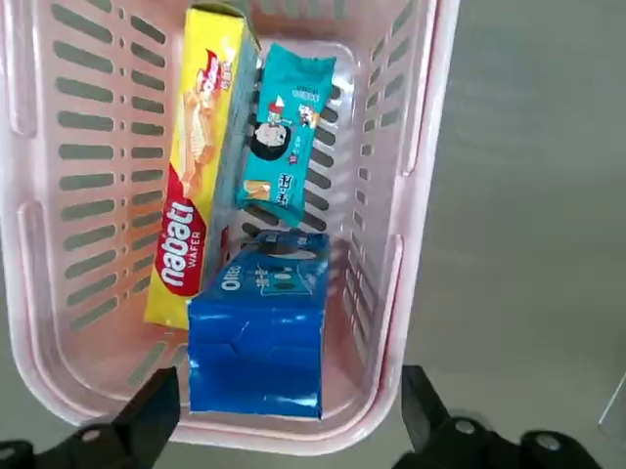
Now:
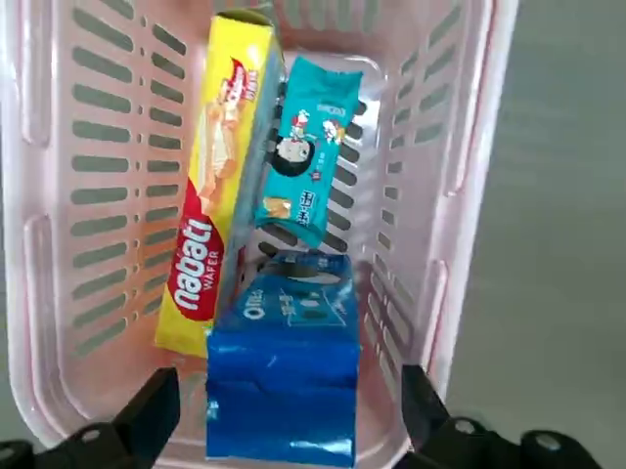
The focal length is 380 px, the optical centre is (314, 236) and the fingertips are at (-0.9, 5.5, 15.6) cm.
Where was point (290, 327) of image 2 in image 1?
[262, 297]
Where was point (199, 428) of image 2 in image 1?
[184, 392]
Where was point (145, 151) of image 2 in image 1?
[128, 139]
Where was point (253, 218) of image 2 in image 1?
[235, 200]
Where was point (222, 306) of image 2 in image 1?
[206, 282]
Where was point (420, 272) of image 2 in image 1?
[382, 246]
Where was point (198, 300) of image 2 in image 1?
[183, 277]
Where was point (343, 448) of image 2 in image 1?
[311, 401]
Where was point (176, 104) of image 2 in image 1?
[157, 92]
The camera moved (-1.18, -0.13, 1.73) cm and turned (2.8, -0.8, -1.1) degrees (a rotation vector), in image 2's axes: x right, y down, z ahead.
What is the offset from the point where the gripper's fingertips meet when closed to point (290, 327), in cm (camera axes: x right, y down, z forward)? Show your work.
Match in image 1: (262, 297)
Lens distortion: small
With the camera's turn undone = (262, 297) rotated by (-2.8, 0.8, 1.1) degrees = (266, 315)
Disparity in x = 266 − 290 = -24 px
Pixels from centre = 266 − 314 = -48 px
Depth = (focal length × move right − pixels from centre × move ahead) / disparity = (380 × (-1.18) − (-48) × 1.73) / (-24) = (-448.4 − (-83.04)) / (-24) = -365.36 / (-24) = 15.2 cm
Right of the camera = (x − centre x) × depth / focal length = (290 − 314) × 15.2 / 380 = -1.0 cm
Down from the camera = (y − centre y) × depth / focal length = (327 − 236) × 15.2 / 380 = 3.6 cm
Offset = (right, down, depth) − fingertips = (-1.0, 3.6, 15.2) − (-0.9, 5.5, 15.6) = (-0.1, -1.9, -0.4) cm
If I closed now, would that point be between the fingertips? no
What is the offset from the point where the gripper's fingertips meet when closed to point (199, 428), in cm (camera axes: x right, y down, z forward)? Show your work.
Match in image 1: (184, 392)
Lens distortion: small
With the camera's turn undone = (184, 392) rotated by (-2.8, 0.8, 1.1) degrees = (184, 411)
Disparity in y = 411 − 428 = -17 px
Pixels from centre = 411 − 236 = 175 px
Depth = (focal length × move down − pixels from centre × move ahead) / disparity = (380 × (-0.13) − 175 × 1.73) / (-17) = (-49.4 − 302.75) / (-17) = -352.15 / (-17) = 20.7 cm
Right of the camera = (x − centre x) × depth / focal length = (199 − 314) × 20.7 / 380 = -6.3 cm
Down from the camera = (y − centre y) × depth / focal length = (428 − 236) × 20.7 / 380 = 10.5 cm
Offset = (right, down, depth) − fingertips = (-6.3, 10.5, 20.7) − (-0.9, 5.5, 15.6) = (-5.4, 5.0, 5.1) cm
If I closed now, would that point be between the fingertips? no
